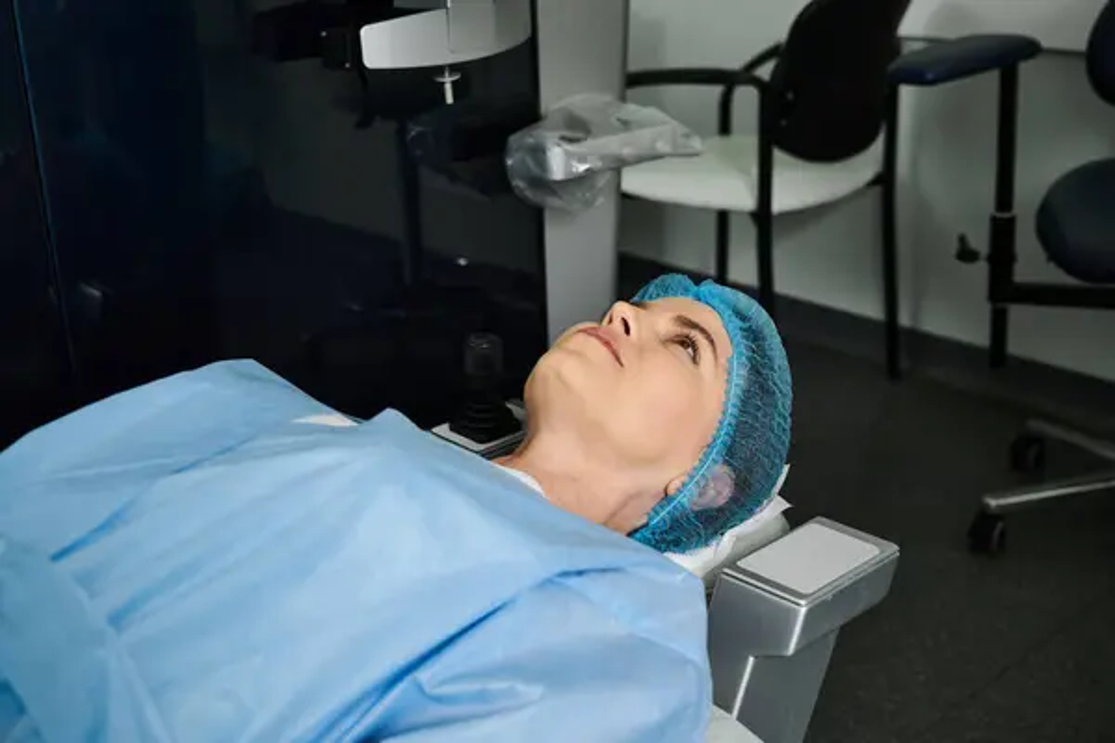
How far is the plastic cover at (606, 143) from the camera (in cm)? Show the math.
Endpoints: (513, 191), (667, 114)
Physical size ≈ 21.7 cm
Size in the image = √((667 - 513)² + (191 - 114)²) = 172 px
Focal length ≈ 1350 px
Depth = focal length · physical size / size in the image = 1350 · 21.7 / 172 = 170.3 cm
